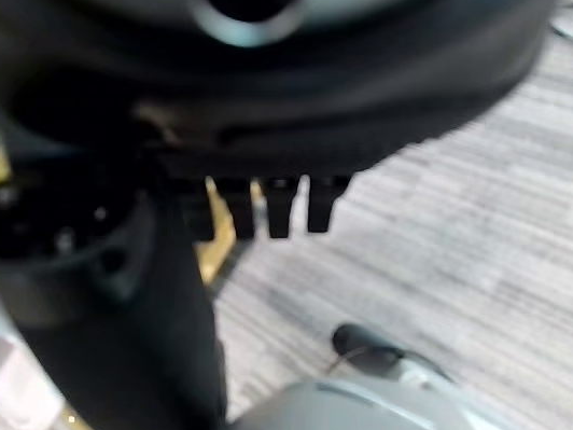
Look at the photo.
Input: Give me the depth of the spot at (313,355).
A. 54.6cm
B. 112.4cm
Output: A
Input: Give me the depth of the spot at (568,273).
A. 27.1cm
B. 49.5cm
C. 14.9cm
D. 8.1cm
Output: B
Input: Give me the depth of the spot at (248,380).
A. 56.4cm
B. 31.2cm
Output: A
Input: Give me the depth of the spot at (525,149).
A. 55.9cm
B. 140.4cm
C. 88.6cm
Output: A
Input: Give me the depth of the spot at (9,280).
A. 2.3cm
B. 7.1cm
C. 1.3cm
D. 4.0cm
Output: D
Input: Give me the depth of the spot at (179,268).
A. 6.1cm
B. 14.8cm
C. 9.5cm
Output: A
